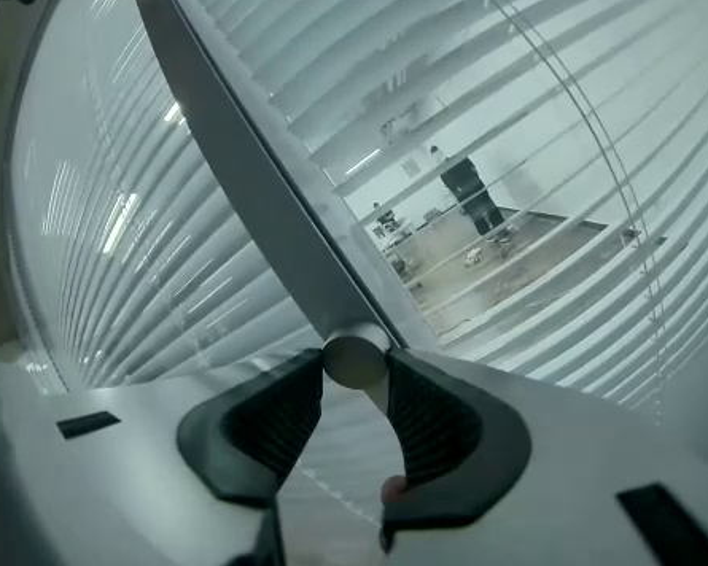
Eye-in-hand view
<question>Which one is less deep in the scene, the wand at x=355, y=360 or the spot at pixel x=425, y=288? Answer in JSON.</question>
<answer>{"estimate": "wand at x=355, y=360"}</answer>
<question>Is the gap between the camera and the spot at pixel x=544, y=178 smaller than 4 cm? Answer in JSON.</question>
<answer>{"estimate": false}</answer>
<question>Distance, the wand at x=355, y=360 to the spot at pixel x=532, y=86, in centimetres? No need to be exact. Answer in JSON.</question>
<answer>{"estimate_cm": 17}</answer>
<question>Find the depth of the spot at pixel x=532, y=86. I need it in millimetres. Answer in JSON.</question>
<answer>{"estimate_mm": 82}</answer>
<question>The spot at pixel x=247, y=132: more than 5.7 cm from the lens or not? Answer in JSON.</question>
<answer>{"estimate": true}</answer>
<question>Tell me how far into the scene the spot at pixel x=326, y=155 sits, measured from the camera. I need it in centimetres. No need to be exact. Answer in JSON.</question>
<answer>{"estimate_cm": 12}</answer>
